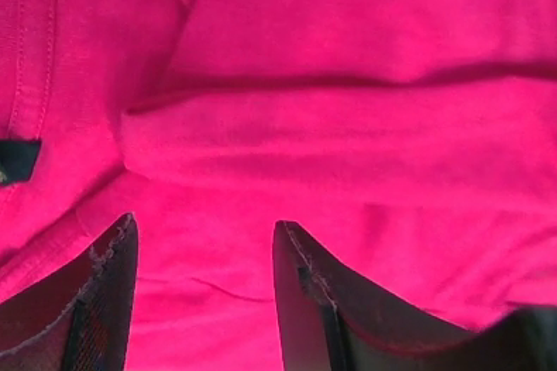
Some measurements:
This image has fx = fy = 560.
In the left-right direction, the cloth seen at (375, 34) is displaced from the claw by 2.0 inches right.
The separation between the fingertips and the small black label seen at (11, 157) measures 2.7 inches.
For the fingertips to be even with the cloth, the arm must advance 2.1 inches.
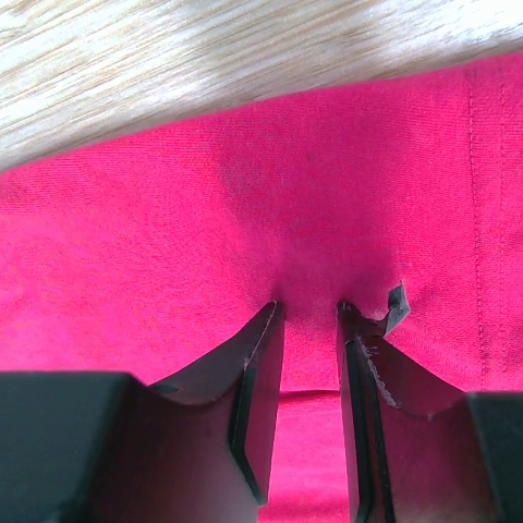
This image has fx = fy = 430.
In the left-right direction, the cloth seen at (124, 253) is displaced from the claw by 2.4 inches left.
For the fingertips to be even with the cloth, the arm must advance 0.4 inches.
